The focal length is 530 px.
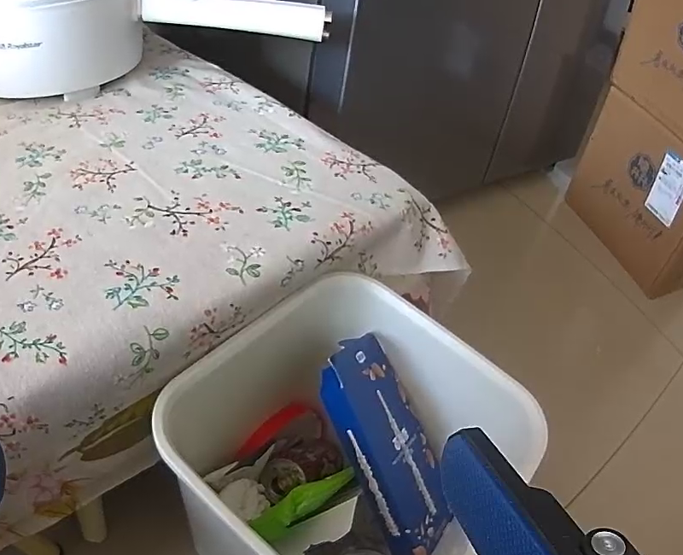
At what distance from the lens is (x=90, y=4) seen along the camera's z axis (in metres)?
0.423

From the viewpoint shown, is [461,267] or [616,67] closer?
[461,267]

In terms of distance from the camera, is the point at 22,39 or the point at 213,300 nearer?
the point at 213,300

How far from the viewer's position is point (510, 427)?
1.275 feet

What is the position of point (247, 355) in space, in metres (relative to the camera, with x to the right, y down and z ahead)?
(-0.068, 0.057, 0.378)

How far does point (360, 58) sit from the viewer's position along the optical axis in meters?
0.608

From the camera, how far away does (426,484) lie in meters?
0.410

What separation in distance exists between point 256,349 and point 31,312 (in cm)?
16.6

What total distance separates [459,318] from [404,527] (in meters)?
0.475

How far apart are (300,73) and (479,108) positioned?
331mm

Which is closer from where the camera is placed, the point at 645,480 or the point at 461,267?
the point at 461,267

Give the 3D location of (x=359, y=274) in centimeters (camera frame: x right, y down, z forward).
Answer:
(1.5, -0.2, 43.1)

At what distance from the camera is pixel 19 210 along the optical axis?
13.58 inches

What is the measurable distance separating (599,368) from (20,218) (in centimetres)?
84.1

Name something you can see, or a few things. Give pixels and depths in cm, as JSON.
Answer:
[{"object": "blue carton", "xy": [384, 444], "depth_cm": 38.6}, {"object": "white bin", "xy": [490, 375], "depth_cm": 39.2}, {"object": "green wrapper", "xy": [299, 508], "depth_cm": 36.4}]

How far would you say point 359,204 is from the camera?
42.1 centimetres

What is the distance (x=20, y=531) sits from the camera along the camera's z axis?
0.303 metres

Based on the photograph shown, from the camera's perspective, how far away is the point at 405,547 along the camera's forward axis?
1.206ft
